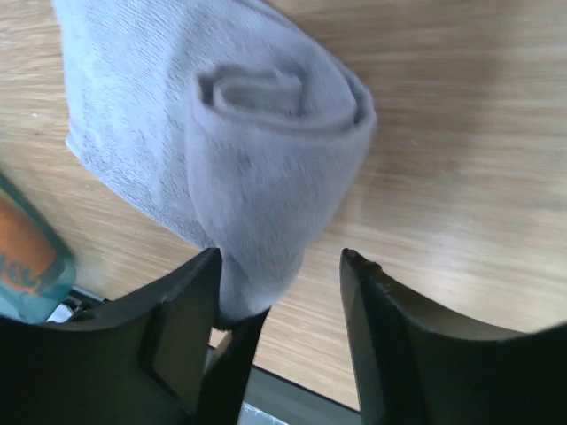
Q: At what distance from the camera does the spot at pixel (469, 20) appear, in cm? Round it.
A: 10
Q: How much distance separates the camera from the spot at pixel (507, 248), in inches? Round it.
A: 5
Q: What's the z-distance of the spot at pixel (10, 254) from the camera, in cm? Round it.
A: 36
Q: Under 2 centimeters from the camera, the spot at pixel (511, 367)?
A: Nope
